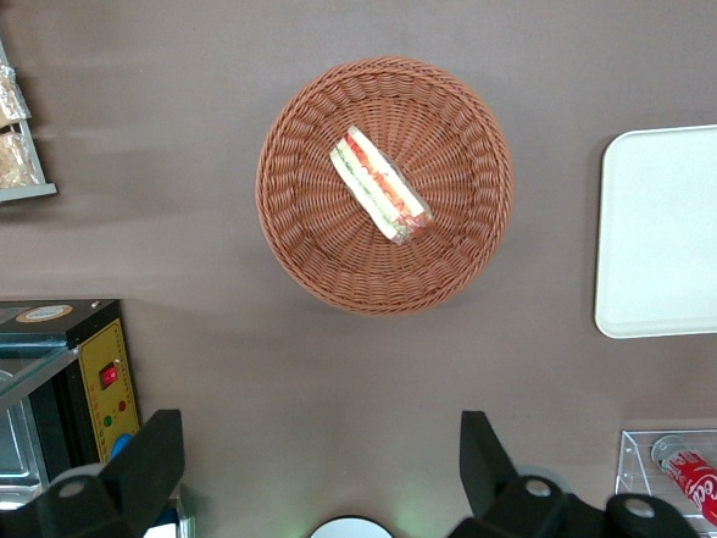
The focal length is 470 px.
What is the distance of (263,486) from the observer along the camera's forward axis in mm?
721

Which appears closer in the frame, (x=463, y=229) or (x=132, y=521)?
(x=132, y=521)

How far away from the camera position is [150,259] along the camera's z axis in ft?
2.08

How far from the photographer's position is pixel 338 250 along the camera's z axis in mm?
606

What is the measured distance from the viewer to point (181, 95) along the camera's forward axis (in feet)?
1.89

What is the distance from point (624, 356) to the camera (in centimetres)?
64.0

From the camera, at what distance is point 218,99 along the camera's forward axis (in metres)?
0.57

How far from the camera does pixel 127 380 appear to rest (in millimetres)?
655

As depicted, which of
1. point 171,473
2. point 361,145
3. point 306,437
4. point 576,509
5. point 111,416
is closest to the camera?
point 576,509

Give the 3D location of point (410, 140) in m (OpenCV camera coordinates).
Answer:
(0.061, -0.151, 0.556)

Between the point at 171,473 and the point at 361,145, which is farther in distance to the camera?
the point at 361,145

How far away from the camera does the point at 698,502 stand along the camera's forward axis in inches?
23.24

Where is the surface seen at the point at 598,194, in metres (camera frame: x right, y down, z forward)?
(0.298, -0.093, 0.584)

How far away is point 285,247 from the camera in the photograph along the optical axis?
0.57 m

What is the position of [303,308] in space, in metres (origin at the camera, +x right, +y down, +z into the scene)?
(-0.075, 0.053, 0.642)

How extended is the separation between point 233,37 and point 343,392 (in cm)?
48.1

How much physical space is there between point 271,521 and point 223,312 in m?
0.35

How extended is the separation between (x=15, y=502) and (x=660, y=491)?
86.6 cm

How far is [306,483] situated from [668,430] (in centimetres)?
53.0

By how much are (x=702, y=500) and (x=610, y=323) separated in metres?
0.24

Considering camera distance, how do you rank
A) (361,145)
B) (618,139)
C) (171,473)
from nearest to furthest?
(171,473), (361,145), (618,139)

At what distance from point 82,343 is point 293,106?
1.220 ft

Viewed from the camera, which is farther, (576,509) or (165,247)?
(165,247)
